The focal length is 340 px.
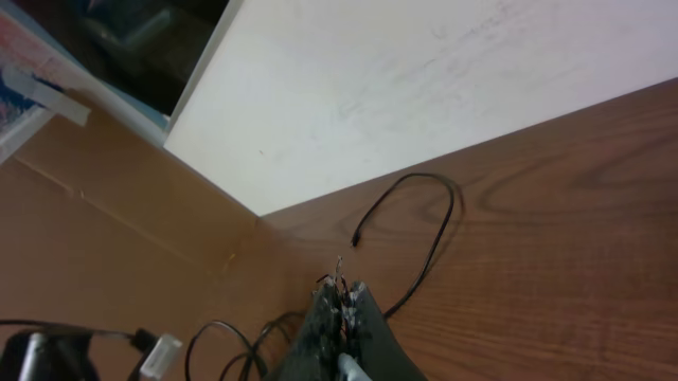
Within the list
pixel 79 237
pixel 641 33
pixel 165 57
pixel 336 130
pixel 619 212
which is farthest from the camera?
pixel 79 237

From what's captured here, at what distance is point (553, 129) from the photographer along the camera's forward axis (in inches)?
15.22

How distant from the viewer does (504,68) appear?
37.6 cm

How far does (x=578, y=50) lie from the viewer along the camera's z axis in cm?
33.1

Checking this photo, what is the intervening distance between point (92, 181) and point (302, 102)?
64.7 cm

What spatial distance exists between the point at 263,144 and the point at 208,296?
50.1 cm

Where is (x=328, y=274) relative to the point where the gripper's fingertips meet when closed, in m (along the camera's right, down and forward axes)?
(-0.011, 0.104, 0.457)

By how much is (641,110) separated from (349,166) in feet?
1.399

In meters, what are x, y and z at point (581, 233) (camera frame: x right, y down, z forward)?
(0.208, 0.038, 0.289)

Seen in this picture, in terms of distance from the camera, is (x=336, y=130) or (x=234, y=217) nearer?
(x=336, y=130)

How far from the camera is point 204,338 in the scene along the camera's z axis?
78.5 centimetres

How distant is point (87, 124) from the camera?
2.898 feet

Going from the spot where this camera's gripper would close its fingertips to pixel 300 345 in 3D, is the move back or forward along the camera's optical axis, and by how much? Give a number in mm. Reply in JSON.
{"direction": "back", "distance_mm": 32}

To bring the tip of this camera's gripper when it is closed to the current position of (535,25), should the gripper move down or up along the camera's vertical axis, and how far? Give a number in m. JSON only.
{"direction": "up", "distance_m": 0.193}

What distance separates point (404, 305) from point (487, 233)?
12.2cm

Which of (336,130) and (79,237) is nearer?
(336,130)

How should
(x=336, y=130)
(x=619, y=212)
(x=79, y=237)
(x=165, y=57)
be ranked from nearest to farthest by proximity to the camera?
1. (x=619, y=212)
2. (x=336, y=130)
3. (x=165, y=57)
4. (x=79, y=237)

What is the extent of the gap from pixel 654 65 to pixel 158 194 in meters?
1.012

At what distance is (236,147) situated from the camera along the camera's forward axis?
791mm

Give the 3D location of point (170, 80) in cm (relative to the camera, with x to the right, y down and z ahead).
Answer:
(-39.8, -25.8, 82.1)

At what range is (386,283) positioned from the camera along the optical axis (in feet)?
1.434

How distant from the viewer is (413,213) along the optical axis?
1.593ft

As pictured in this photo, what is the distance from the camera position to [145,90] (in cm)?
95.3

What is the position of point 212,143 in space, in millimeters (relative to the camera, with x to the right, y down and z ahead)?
(-300, -110, 834)

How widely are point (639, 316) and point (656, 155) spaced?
0.143 metres

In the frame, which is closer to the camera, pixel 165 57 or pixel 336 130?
pixel 336 130

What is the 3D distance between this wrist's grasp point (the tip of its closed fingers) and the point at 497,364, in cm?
24.5
